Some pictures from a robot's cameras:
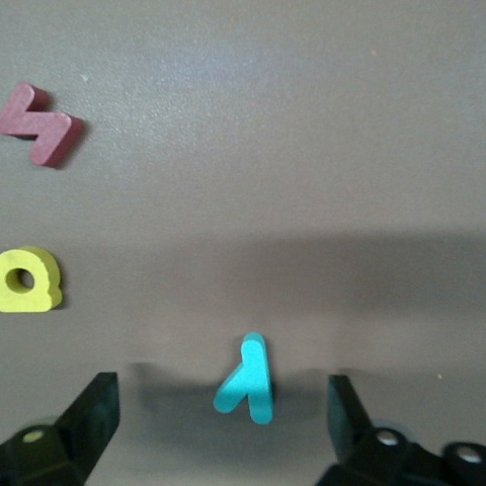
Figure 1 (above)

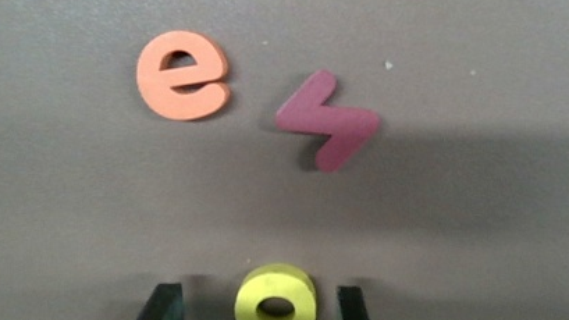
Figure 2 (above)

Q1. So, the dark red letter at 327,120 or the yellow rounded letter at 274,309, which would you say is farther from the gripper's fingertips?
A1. the dark red letter

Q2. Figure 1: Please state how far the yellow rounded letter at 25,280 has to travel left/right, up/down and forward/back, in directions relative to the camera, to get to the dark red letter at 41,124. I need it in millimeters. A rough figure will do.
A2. right: 16 millimeters, up: 58 millimeters, back: 18 millimeters

